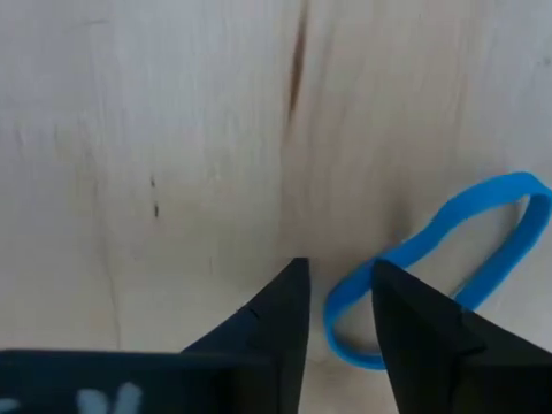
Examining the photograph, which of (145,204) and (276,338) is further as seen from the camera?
(145,204)

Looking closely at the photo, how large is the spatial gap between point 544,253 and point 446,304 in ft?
0.117

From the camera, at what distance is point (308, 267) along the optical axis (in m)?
0.094

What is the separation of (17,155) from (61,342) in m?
0.050

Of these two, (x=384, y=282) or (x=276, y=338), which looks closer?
(x=276, y=338)

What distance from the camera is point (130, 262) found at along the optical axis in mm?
94

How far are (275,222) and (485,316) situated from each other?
0.060m

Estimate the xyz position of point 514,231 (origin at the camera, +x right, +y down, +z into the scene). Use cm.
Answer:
(5.8, 0.6, 8.7)

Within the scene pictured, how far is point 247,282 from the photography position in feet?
0.311

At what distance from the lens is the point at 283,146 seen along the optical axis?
3.36 inches

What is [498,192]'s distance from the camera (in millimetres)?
81

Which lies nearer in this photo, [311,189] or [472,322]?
[472,322]

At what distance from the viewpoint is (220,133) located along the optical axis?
8.5 cm

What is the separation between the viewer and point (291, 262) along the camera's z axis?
95 millimetres

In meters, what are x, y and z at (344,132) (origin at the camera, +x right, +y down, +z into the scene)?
(0.016, -0.017, 0.084)

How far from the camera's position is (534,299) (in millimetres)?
90

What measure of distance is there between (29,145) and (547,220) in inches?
4.77

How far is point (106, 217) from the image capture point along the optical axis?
0.299ft

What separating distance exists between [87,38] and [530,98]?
0.320ft

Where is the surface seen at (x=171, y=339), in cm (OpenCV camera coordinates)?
(-2.8, 3.5, 10.0)

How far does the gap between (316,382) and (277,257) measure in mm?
40
